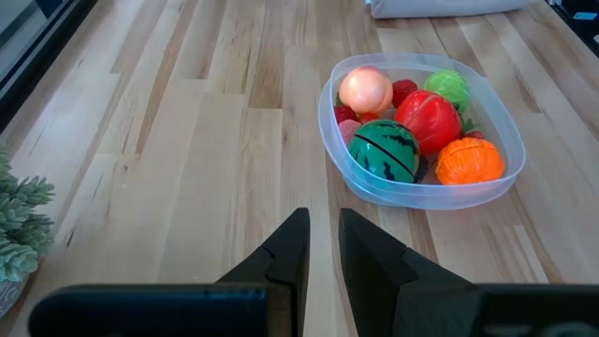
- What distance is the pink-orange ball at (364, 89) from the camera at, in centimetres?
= 28.7
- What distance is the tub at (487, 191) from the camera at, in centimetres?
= 24.3
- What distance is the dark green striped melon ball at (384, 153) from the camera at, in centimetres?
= 24.0
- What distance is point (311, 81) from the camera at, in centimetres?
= 36.3
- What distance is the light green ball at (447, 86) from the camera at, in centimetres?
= 29.1
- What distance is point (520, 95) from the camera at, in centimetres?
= 37.0
